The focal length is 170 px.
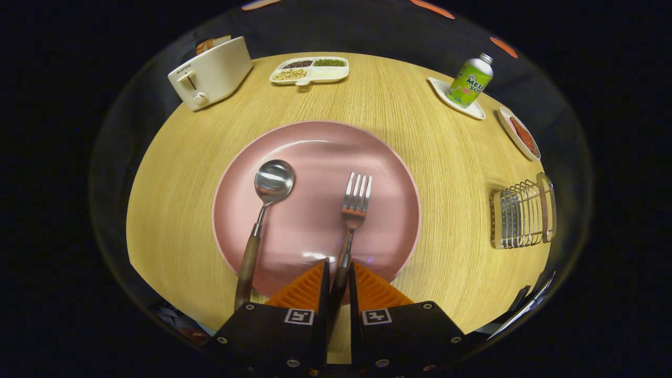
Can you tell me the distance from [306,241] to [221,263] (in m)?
0.117

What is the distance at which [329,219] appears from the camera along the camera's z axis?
0.178 m

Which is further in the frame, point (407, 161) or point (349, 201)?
point (407, 161)

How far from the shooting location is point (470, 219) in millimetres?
188

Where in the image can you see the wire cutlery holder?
[522,212]

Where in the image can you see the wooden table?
(451, 173)

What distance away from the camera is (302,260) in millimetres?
161

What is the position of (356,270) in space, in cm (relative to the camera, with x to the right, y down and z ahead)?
(1.3, 7.0, 12.8)

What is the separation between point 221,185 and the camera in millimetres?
151

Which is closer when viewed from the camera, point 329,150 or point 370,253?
point 370,253

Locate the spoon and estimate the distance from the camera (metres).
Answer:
[274, 180], 0.177 metres

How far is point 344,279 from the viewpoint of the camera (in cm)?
13.0

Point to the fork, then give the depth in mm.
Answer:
[353, 220], 171 mm

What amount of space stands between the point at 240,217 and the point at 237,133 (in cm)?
15.4

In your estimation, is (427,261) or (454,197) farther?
(454,197)

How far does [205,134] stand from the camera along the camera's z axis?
0.212m

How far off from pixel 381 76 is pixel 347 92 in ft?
0.413

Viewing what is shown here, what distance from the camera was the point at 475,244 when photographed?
17.6 cm

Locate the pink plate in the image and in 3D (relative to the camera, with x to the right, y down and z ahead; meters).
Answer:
(320,142), at (-0.024, -0.076, 0.201)

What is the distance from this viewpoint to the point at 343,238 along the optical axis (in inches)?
6.76

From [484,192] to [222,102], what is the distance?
52.2cm

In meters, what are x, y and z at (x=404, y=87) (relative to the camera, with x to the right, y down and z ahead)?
(0.135, -0.260, 0.274)
